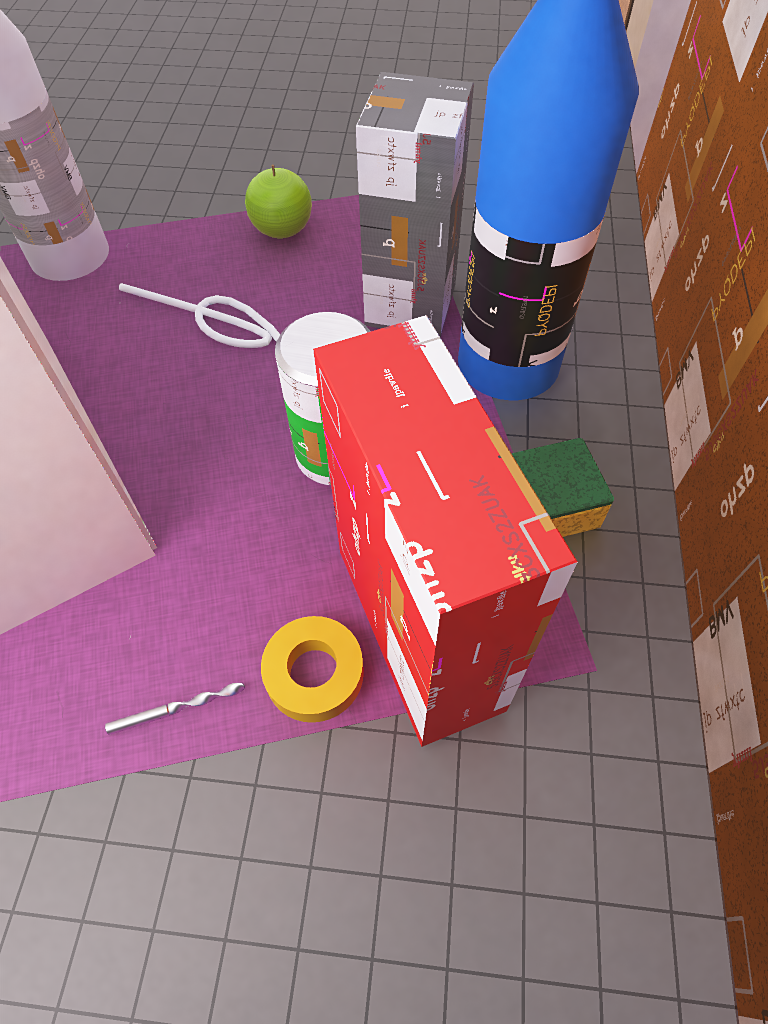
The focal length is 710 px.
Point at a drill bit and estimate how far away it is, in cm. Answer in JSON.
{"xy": [169, 709], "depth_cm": 45.8}
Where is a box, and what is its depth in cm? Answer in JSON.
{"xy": [436, 526], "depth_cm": 29.1}
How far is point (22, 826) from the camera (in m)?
0.428
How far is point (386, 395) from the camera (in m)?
0.328
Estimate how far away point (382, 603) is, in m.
0.405
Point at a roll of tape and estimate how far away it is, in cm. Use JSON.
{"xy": [300, 643], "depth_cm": 46.7}
